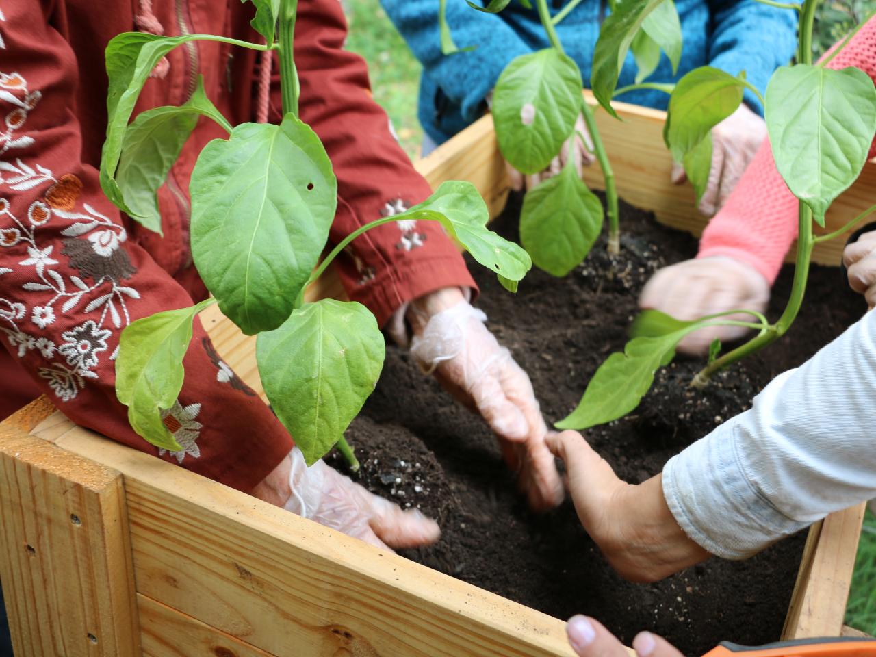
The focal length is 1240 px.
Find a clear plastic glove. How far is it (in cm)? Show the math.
Location: (491, 393)
Edge pixels: (437, 313), (562, 500)
Size in pixels = sqrt((562 - 437)^2 + (500 - 313)^2) = 225 px
True size: about 19.7 cm
Distance from the camera = focal length * true size / size in pixels = 1240 * 19.7 / 225 = 108.6 cm
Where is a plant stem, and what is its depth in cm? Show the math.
Location: (606, 175)
Edge pixels: (542, 0), (619, 250)
Size in pixels = sqrt((619 - 542)^2 + (250 - 0)^2) = 262 px
True size: about 27.1 cm
Distance from the camera = focal length * true size / size in pixels = 1240 * 27.1 / 262 = 128.3 cm
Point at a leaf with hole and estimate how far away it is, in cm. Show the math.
Location: (260, 219)
Edge pixels: (246, 333), (288, 114)
Size in pixels = sqrt((288 - 246)^2 + (333 - 114)^2) = 223 px
True size: about 12.8 cm
Distance from the camera = focal length * true size / size in pixels = 1240 * 12.8 / 223 = 71.2 cm
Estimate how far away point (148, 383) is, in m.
0.797
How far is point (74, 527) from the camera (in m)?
0.864
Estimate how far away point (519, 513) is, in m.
1.030
